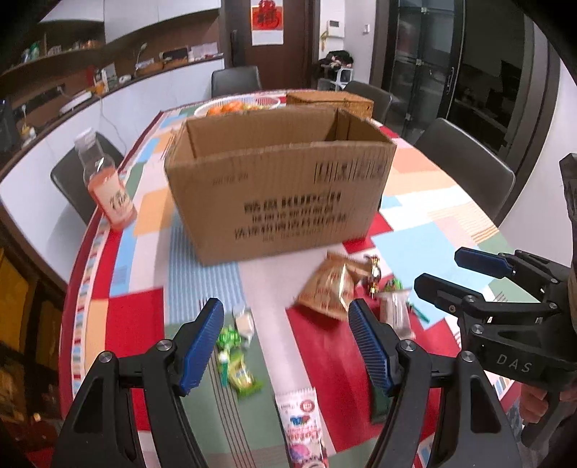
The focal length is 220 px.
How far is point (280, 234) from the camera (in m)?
0.260
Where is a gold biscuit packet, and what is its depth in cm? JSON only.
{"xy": [329, 291], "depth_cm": 22.7}
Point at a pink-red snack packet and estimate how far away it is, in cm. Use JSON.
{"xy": [299, 413], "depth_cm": 16.6}
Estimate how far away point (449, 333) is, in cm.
20.9
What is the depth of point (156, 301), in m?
0.245
